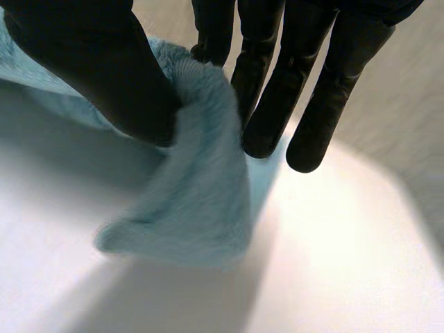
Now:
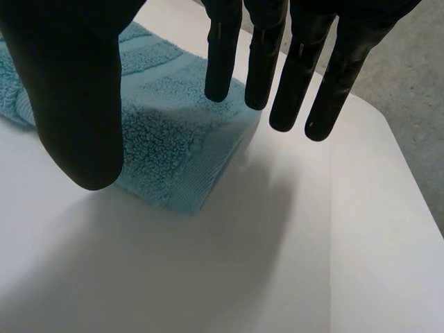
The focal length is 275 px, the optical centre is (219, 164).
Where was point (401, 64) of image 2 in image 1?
[407, 142]
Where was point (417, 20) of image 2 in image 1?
[418, 107]
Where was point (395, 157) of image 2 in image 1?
[412, 237]
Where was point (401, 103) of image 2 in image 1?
[409, 175]
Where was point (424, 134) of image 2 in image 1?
[433, 204]
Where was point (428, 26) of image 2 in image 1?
[428, 112]
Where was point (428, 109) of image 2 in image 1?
[435, 181]
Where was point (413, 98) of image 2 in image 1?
[420, 172]
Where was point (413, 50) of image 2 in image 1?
[417, 131]
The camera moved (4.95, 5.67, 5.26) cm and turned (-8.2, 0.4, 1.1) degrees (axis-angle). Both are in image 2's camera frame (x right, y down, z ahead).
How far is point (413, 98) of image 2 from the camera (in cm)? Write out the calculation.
In image 1: (420, 172)
Lens distortion: small
Without the rotation = (420, 172) rotated by (8.2, -0.4, -1.1) degrees = (418, 129)
Parallax in y = 129 - 98 = 31 px
Pixels from centre = 129 - 164 = -35 px
Depth = (focal length * move down - pixels from centre * move ahead) / parallax = (275 * 5.67 - (-35) * 5.26) / 31 = (1559.25 - (-184.1)) / 31 = 1743.35 / 31 = 56.2 cm
